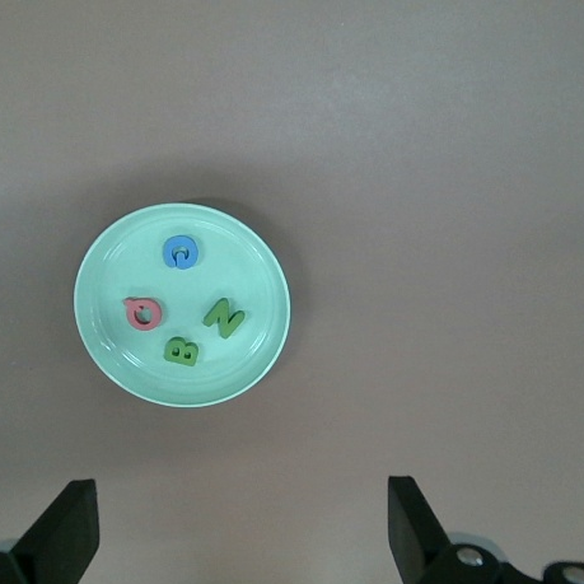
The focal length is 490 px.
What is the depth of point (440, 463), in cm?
54.0
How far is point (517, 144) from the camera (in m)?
0.440
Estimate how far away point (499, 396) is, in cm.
51.7
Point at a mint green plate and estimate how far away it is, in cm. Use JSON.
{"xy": [237, 267], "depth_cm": 46.4}
